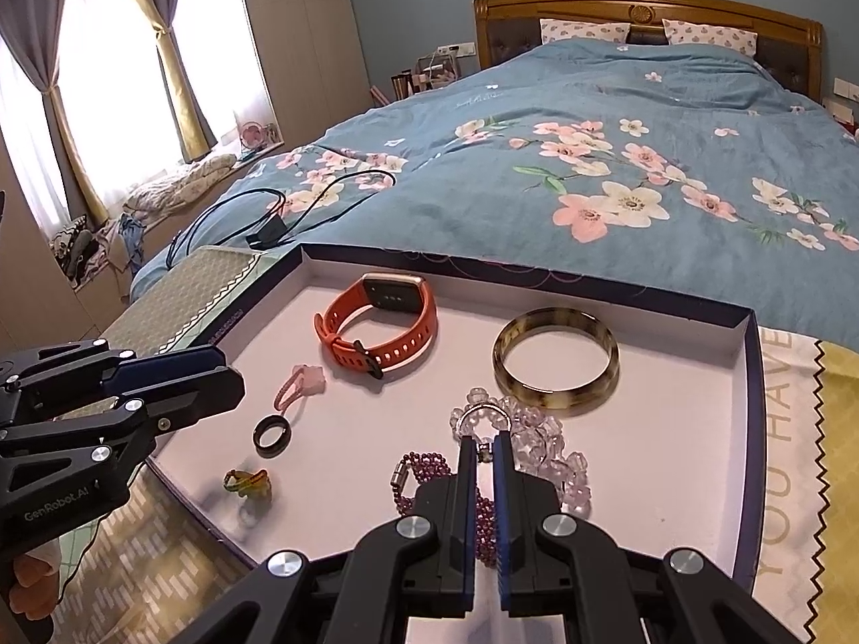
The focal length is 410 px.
Input: is the orange silicone watch more than 10 cm across
Answer yes or no.
Output: no
Input: To get the orange silicone watch over to the tray at (673, 449), would it have to go right or left in the image?
Output: right
Input: On screen, relative to the orange silicone watch, is the tray at (673, 449) up or down?
Output: down
Input: The orange silicone watch stays put while the tray at (673, 449) is moved to it. Is that move closer to the camera or farther from the camera?
Output: farther
